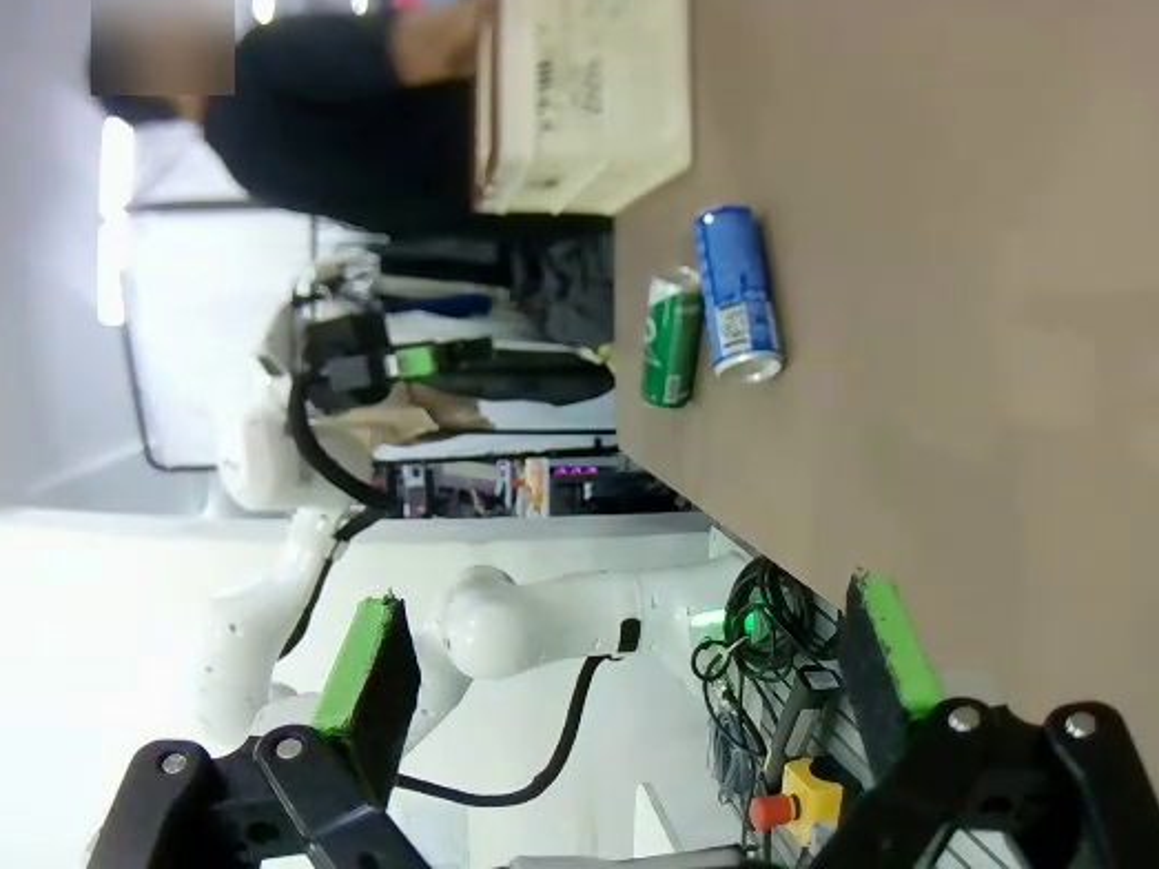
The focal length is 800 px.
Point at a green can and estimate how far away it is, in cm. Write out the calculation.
Position in the image: (674, 293)
Edge pixels: (668, 407), (677, 270)
Apparent span = sqrt((677 - 668)^2 + (407 - 270)^2) = 137 px
True span: about 14.0 cm
Distance from the camera = focal length * true span / apparent span = 800 * 14.0 / 137 = 81.8 cm
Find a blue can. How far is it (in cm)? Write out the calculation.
Position in the image: (743, 335)
Edge pixels: (703, 301), (769, 289)
Apparent span = sqrt((769 - 703)^2 + (301 - 289)^2) = 67 px
True span: about 5.1 cm
Distance from the camera = focal length * true span / apparent span = 800 * 5.1 / 67 = 60.9 cm
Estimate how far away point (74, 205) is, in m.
2.231
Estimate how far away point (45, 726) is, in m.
1.519
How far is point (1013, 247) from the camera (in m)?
0.330
